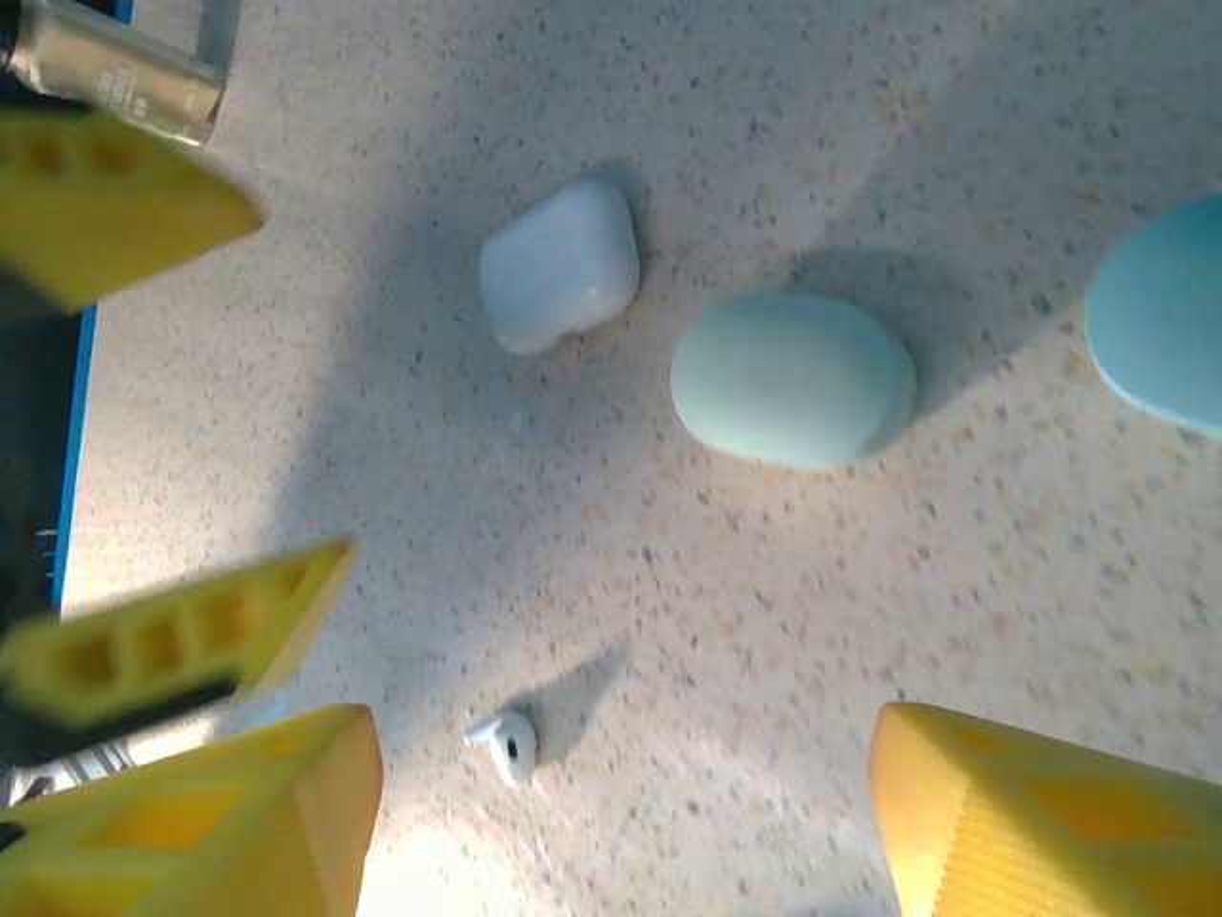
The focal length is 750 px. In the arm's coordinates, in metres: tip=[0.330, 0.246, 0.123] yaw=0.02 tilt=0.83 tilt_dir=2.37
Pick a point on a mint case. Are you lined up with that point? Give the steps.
Mint case: pixel (793, 379)
Where the gripper would land, going straight down: (906, 639)
Offset right in the picture: about -0.014 m
Offset up in the picture: about 0.062 m
Picture right, in the arm's axes = (cos(yaw), sin(yaw)) = (cos(0.02), sin(0.02)) = (1.000, 0.020)
Picture up, in the arm's axes = (-sin(yaw), cos(yaw)) = (-0.020, 1.000)
Move = offset right * picture right + offset up * picture up = -0.014 * (1.000, 0.020) + 0.062 * (-0.020, 1.000) = (-0.015, 0.062) m
New position = tip + move = (0.330, 0.246) + (-0.015, 0.062) = (0.315, 0.308) m
Distance to move = sqrt((-0.015)^2 + 0.062^2) = 0.064 m
Lined up (within 0.02 m)? 0.064 >= 0.02, so no
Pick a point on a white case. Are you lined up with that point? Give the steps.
White case: pixel (560, 268)
Where the gripper would land, going straight down: (906, 639)
Offset right in the picture: about -0.092 m
Offset up in the picture: about 0.109 m
Picture right, in the arm's axes = (cos(yaw), sin(yaw)) = (cos(0.02), sin(0.02)) = (1.000, 0.020)
Picture up, in the arm's axes = (-sin(yaw), cos(yaw)) = (-0.020, 1.000)
Move = offset right * picture right + offset up * picture up = -0.092 * (1.000, 0.020) + 0.109 * (-0.020, 1.000) = (-0.094, 0.107) m
New position = tip + move = (0.330, 0.246) + (-0.094, 0.107) = (0.236, 0.353) m
Distance to move = sqrt((-0.094)^2 + 0.107^2) = 0.142 m
Lined up (within 0.02 m)? 0.142 >= 0.02, so no
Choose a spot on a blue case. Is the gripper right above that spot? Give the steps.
Blue case: pixel (1165, 316)
Where the gripper would land, going straight down: (906, 639)
Offset right in the picture: about 0.057 m
Offset up in the picture: about 0.064 m
Picture right, in the arm's axes = (cos(yaw), sin(yaw)) = (cos(0.02), sin(0.02)) = (1.000, 0.020)
Picture up, in the arm's axes = (-sin(yaw), cos(yaw)) = (-0.020, 1.000)
Move = offset right * picture right + offset up * picture up = 0.057 * (1.000, 0.020) + 0.064 * (-0.020, 1.000) = (0.056, 0.065) m
New position = tip + move = (0.330, 0.246) + (0.056, 0.065) = (0.386, 0.311) m
Distance to move = sqrt(0.056^2 + 0.065^2) = 0.086 m
Lined up (within 0.02 m)? 0.086 >= 0.02, so no
